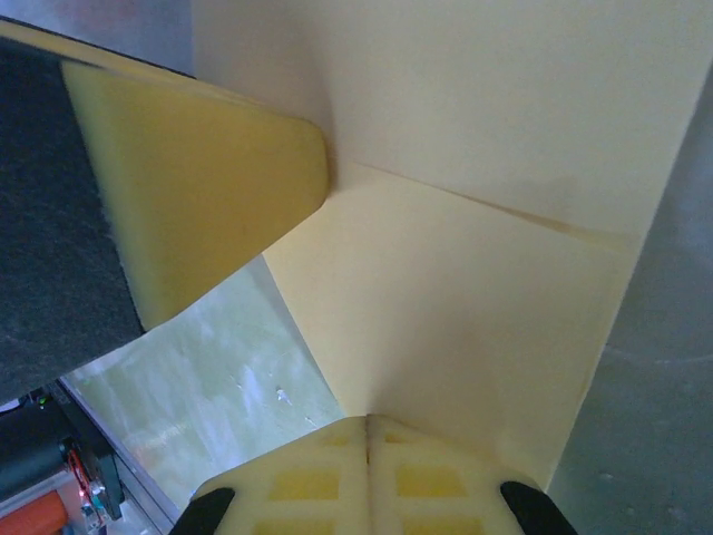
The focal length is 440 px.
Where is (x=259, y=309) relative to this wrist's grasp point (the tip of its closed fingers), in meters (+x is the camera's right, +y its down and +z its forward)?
(-0.028, -0.026, 0.021)

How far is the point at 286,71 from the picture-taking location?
0.083m

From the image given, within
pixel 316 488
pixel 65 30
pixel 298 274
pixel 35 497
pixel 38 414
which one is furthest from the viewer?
pixel 35 497

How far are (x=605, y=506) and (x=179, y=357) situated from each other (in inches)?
5.64

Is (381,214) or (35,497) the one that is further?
(35,497)

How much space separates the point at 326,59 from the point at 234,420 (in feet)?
0.382

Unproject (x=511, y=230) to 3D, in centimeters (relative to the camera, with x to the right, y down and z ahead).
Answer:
(2.2, -0.5, 6.1)

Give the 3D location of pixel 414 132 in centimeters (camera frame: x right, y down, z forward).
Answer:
(0.9, -2.1, 6.7)

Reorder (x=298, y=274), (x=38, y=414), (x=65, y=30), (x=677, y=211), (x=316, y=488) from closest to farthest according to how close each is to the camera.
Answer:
1. (x=677, y=211)
2. (x=316, y=488)
3. (x=298, y=274)
4. (x=65, y=30)
5. (x=38, y=414)

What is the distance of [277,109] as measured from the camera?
8.7cm

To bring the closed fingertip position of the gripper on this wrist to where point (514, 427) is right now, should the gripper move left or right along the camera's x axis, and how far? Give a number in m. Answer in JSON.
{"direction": "right", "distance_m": 0.023}

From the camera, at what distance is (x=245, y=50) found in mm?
89

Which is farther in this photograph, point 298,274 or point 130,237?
point 298,274

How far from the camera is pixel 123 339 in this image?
0.061 m

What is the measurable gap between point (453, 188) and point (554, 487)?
0.050 metres

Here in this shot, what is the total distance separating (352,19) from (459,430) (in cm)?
7.2

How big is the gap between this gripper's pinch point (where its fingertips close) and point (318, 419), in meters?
0.020

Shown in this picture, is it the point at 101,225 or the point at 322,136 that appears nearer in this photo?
the point at 101,225

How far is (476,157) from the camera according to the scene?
0.202ft

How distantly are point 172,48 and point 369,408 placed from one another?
99 millimetres

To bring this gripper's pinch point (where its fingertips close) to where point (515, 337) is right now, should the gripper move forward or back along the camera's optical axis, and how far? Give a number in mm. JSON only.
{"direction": "back", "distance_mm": 28}

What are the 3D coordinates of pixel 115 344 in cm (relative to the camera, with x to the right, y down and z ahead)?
(-3.5, 1.1, 6.1)

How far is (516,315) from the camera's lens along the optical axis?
0.064 metres

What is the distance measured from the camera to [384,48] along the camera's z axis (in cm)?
6.7

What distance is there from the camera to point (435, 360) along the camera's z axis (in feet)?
0.254

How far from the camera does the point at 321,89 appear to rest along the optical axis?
7.8cm

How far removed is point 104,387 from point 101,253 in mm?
251
